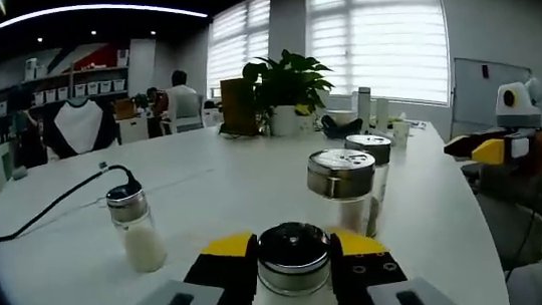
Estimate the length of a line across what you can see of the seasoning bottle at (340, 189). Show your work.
Physical size ≈ 4.6 cm
Edge pixels: (308, 186), (370, 193)
Size in the image = √((370 - 308)² + (193 - 186)²) = 62 px
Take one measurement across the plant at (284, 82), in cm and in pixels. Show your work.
Physical size ≈ 28.6 cm
Edge pixels: (254, 86), (323, 78)
Size in the image = √((323 - 254)² + (86 - 78)²) = 69 px
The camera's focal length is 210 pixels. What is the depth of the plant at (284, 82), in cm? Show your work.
Distance from the camera = focal length × physical size / size in the image = 210 × 28.6 / 69 = 87.0 cm
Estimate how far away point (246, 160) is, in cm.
55.6
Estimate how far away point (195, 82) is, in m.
4.188
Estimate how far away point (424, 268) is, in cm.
16.3
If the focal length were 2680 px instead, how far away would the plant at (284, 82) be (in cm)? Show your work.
Distance from the camera = focal length × physical size / size in the image = 2680 × 28.6 / 69 = 1110.8 cm
